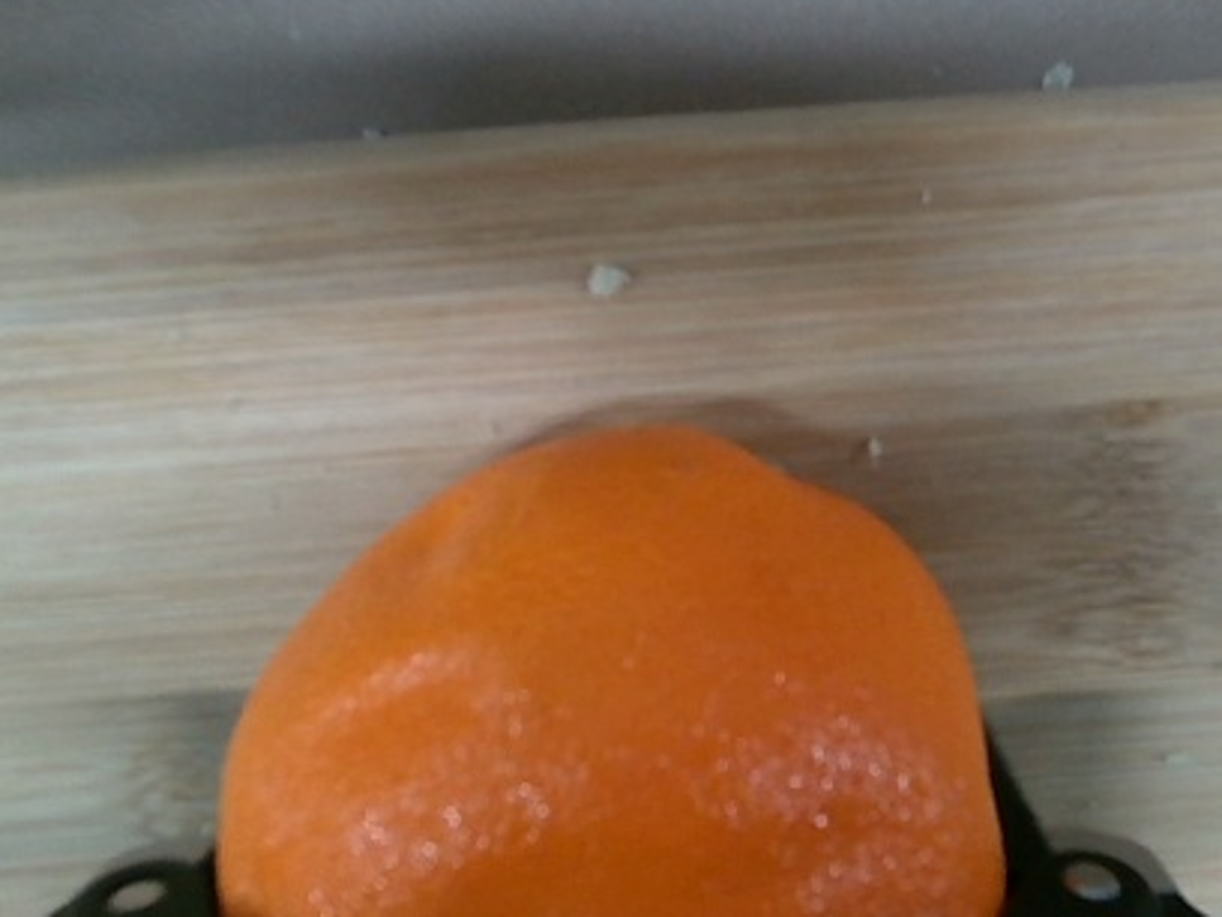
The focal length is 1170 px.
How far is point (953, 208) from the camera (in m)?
0.13
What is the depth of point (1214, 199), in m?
0.13
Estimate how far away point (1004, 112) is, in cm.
13.0
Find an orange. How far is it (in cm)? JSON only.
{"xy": [621, 735], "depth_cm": 9.5}
